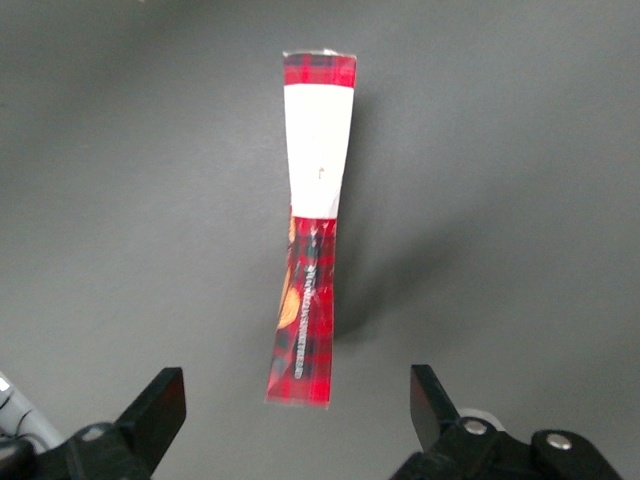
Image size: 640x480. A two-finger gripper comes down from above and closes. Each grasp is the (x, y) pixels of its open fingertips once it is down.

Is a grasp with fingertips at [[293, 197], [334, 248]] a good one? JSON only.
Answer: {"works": false, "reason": "too_narrow"}

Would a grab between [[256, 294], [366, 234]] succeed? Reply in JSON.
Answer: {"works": true}

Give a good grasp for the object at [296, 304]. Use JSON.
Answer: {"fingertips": [[275, 229], [352, 235]]}

